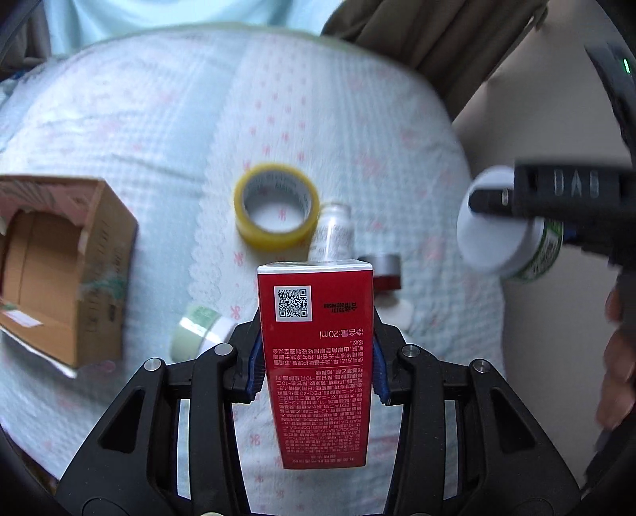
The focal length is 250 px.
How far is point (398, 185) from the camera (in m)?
0.35
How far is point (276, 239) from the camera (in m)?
0.24
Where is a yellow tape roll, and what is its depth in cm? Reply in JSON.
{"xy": [276, 216], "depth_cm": 28.8}
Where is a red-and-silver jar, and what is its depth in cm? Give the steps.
Location: (385, 270)
Endpoints: (377, 254), (384, 291)
Span in pixels = √((384 − 377)² + (291 − 254)²) = 38 px
Real span ≈ 4.3 cm
Depth = focal length × real span / span in pixels = 250 × 4.3 / 38 = 28.3 cm
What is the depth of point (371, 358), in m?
0.08
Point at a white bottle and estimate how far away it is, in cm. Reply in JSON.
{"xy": [332, 237], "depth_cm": 25.5}
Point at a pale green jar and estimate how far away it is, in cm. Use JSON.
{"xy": [200, 329], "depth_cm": 17.9}
